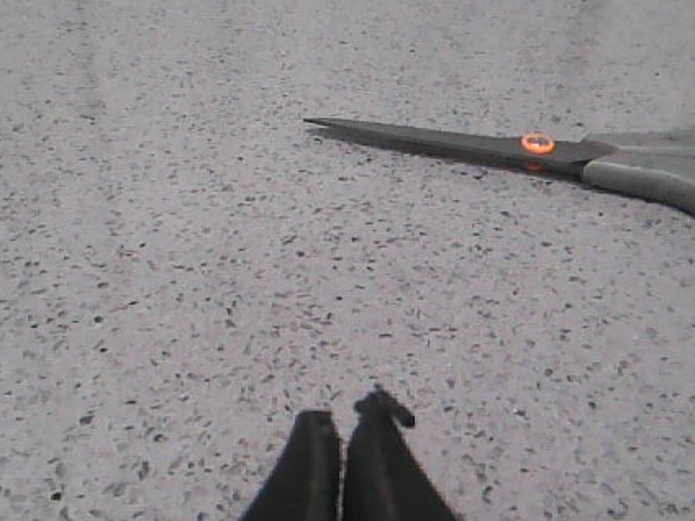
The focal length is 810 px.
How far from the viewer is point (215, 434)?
17.2 centimetres

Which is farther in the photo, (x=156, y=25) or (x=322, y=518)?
(x=156, y=25)

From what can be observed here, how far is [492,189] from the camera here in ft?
0.852

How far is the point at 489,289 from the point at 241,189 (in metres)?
0.086

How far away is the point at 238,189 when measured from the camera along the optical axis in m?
0.254

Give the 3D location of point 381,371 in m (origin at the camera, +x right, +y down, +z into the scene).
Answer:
(0.008, 0.026, 0.190)

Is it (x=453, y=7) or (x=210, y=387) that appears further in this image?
(x=453, y=7)

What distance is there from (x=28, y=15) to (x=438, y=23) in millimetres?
191

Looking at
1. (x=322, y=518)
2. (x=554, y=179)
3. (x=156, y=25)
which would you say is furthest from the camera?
(x=156, y=25)

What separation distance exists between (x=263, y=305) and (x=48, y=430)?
0.195 feet

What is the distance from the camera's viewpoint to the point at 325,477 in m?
0.092

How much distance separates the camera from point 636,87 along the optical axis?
1.076 ft

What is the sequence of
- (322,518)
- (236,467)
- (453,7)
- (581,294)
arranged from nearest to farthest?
1. (322,518)
2. (236,467)
3. (581,294)
4. (453,7)

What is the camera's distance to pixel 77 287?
0.211 m

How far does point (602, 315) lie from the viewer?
0.209m

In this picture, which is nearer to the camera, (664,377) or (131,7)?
(664,377)

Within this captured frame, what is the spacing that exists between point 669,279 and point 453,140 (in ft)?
0.278

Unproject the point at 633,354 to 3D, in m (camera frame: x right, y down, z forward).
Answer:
(0.069, 0.023, 0.197)

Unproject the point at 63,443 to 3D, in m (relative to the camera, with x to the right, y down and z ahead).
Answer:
(-0.059, 0.038, 0.169)

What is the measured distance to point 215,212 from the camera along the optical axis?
24.2cm

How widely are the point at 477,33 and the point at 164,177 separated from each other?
7.19 inches

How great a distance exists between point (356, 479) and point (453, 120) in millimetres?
221

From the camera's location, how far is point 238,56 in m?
0.342
